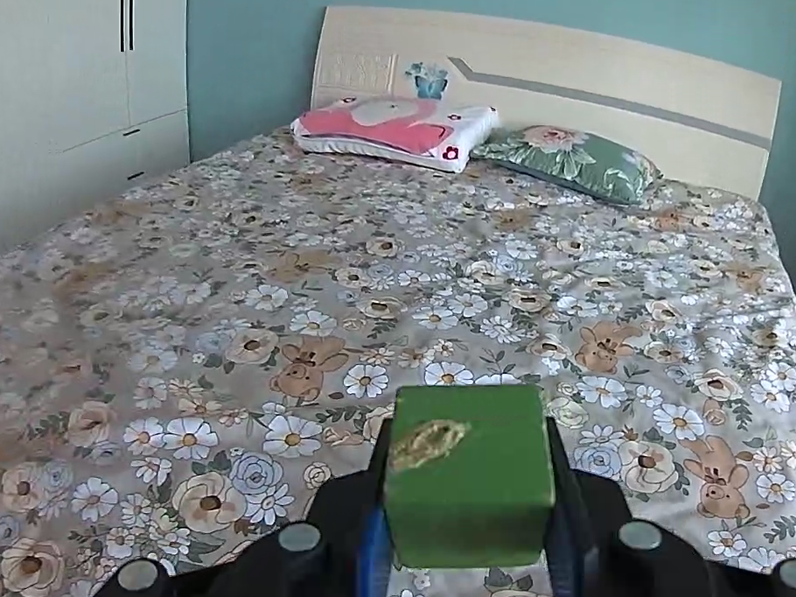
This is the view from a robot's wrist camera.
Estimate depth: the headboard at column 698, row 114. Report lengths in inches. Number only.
65.2

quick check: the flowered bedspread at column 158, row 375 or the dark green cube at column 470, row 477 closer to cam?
dark green cube

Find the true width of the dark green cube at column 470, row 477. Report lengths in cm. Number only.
2.9

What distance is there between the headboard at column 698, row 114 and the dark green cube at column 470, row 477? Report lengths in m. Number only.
1.892

